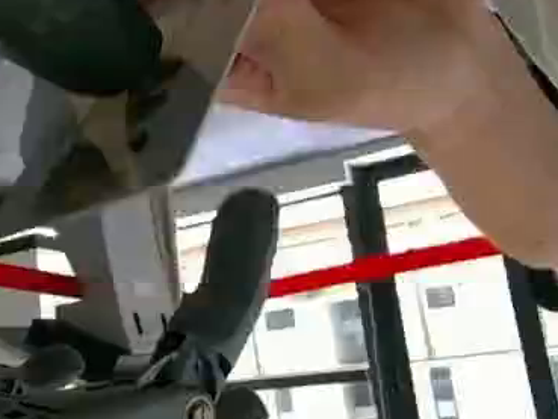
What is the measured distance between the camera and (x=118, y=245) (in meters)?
1.287

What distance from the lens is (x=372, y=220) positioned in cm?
359.4

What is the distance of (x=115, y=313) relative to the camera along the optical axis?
47.32 inches

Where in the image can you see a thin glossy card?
[195,55]

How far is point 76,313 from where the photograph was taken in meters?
1.233

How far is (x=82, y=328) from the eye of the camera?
4.006ft

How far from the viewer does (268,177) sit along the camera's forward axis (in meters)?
3.693
